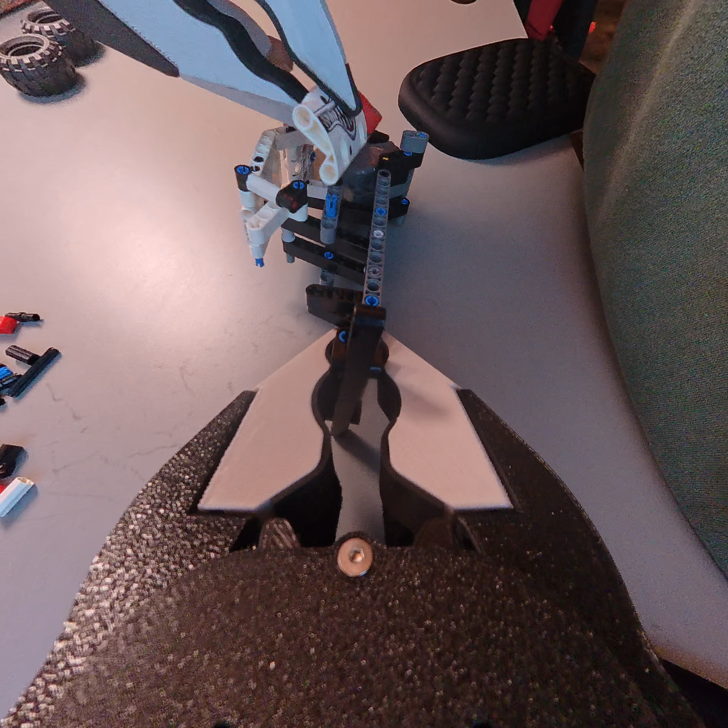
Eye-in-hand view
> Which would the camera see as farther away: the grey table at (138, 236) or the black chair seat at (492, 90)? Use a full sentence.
Out of the grey table at (138, 236) and the black chair seat at (492, 90), the one further from the camera is the black chair seat.
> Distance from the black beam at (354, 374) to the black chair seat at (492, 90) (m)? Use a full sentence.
Going straight from the black chair seat at (492, 90) to the black beam at (354, 374) covers 0.315 m.
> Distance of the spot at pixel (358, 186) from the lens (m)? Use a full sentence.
In this image, the depth of the spot at pixel (358, 186) is roughly 0.158 m.
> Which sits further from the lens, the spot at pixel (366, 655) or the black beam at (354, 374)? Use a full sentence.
Of the two, the black beam at (354, 374) and the spot at pixel (366, 655), the farther is the black beam at (354, 374).
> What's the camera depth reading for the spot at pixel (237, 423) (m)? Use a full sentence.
The camera depth at the spot at pixel (237, 423) is 0.084 m.
